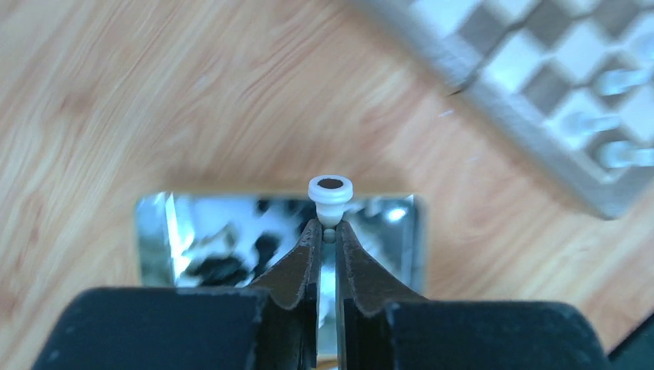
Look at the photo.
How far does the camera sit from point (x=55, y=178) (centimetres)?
The distance from the camera to point (x=55, y=178) is 26.1 cm.
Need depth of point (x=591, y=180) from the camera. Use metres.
The distance between the lens and point (x=591, y=180) is 0.228 m.
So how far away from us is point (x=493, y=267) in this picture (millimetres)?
Seen from the camera, point (x=493, y=267) lies at a depth of 267 mm.
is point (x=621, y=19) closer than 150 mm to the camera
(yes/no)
No.
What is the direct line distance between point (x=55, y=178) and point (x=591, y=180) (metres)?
Point (x=55, y=178) and point (x=591, y=180) are 0.400 m apart.
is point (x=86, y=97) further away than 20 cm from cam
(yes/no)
Yes.
